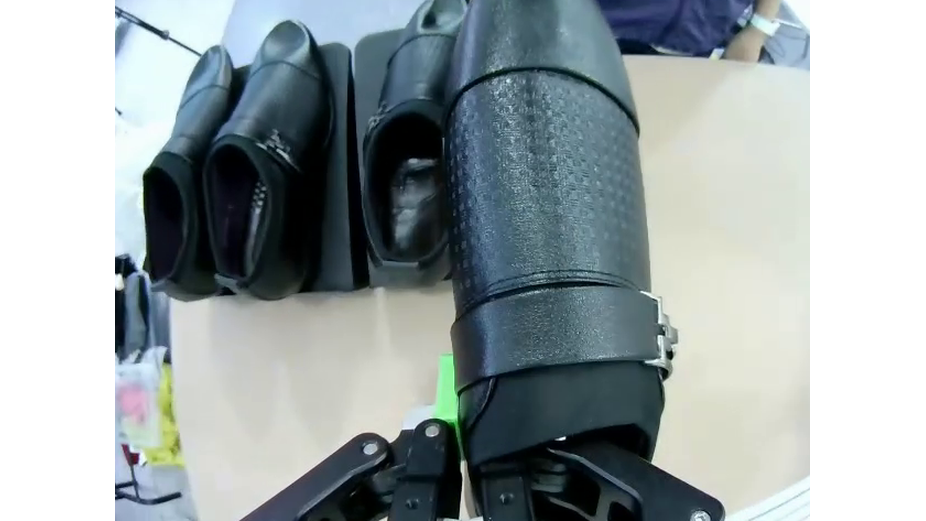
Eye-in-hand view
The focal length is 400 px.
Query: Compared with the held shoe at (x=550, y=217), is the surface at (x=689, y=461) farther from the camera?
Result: yes
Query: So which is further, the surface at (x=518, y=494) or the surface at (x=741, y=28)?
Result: the surface at (x=741, y=28)
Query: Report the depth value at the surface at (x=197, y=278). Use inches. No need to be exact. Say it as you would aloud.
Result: twelve inches
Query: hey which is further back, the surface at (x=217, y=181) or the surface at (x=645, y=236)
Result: the surface at (x=217, y=181)
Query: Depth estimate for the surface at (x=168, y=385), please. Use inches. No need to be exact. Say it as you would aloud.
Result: forty-five inches
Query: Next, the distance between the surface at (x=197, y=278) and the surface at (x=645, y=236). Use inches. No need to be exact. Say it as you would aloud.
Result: fourteen inches
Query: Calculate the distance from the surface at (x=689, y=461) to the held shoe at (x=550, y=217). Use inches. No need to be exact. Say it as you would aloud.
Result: fifteen inches
